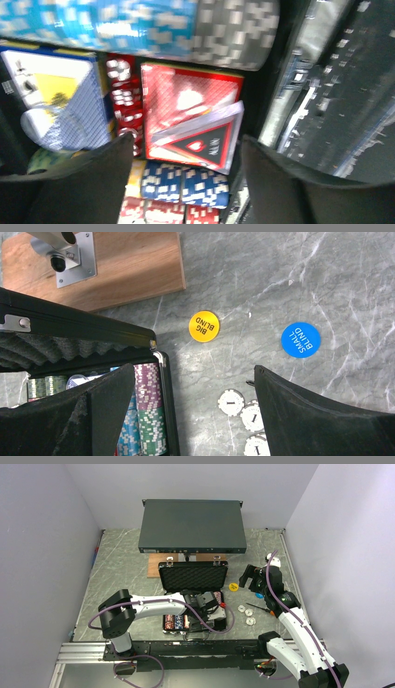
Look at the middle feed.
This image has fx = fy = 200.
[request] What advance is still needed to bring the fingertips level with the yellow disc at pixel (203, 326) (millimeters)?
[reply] 147
